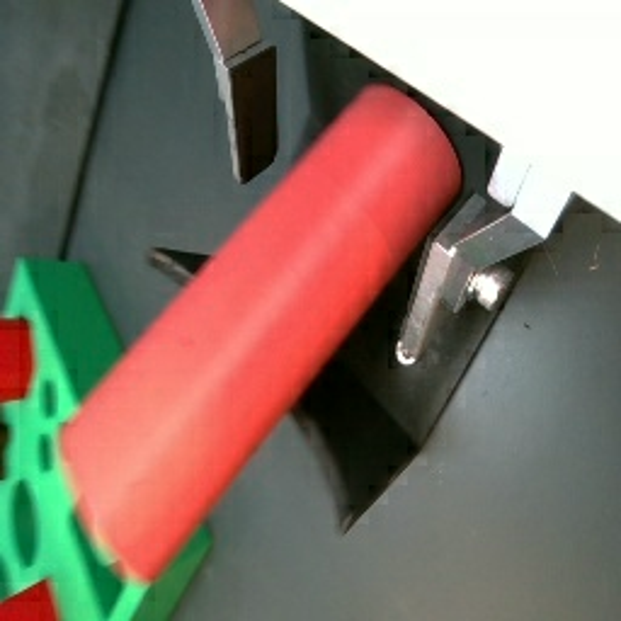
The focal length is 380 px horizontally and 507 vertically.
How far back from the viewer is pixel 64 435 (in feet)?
0.397

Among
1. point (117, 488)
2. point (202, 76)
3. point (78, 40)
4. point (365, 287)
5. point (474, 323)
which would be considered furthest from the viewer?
point (78, 40)

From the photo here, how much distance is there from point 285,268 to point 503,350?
0.096m

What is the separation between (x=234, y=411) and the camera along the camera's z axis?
11.7 centimetres

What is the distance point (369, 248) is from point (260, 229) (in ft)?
0.126

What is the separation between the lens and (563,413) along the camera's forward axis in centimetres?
14.4

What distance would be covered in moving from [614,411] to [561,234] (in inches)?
2.04

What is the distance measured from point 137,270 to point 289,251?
0.215m

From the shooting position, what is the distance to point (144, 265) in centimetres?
29.4

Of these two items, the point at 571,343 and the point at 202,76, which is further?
the point at 202,76

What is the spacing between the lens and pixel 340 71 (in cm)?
16.7

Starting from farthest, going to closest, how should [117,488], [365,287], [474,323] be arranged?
[474,323] > [365,287] > [117,488]

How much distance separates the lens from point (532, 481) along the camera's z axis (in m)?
0.150

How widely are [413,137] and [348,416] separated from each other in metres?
0.084

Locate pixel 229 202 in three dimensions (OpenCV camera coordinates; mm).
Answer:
(-47, -53, 243)

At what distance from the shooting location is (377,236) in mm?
130

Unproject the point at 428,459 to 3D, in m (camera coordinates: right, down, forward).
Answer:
(0.057, 0.050, 0.173)

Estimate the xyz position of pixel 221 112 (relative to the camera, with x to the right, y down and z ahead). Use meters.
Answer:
(-0.053, -0.098, 0.247)

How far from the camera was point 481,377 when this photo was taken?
0.161 metres

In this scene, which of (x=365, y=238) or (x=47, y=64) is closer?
(x=365, y=238)

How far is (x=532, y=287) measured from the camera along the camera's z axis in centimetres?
15.0

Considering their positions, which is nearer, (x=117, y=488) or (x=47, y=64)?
(x=117, y=488)

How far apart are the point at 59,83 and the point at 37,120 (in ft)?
0.101
